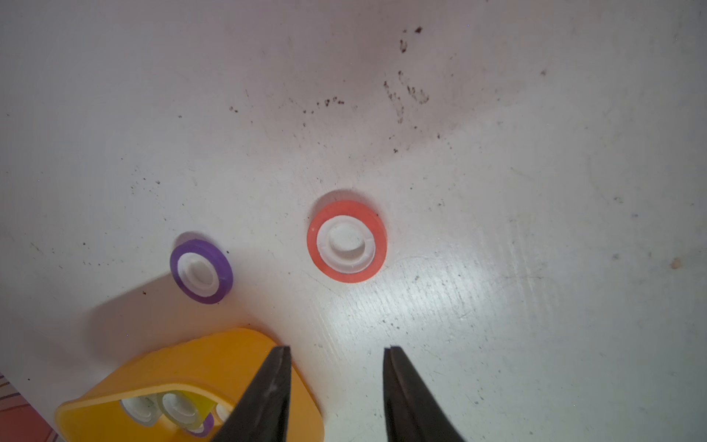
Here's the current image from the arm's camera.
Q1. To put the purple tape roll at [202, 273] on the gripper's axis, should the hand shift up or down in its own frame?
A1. Down.

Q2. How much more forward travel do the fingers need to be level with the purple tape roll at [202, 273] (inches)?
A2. 4.3in forward.

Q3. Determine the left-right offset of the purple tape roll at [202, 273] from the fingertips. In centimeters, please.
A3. 12.4cm to the left.

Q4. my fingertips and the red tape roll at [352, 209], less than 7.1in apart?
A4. Yes

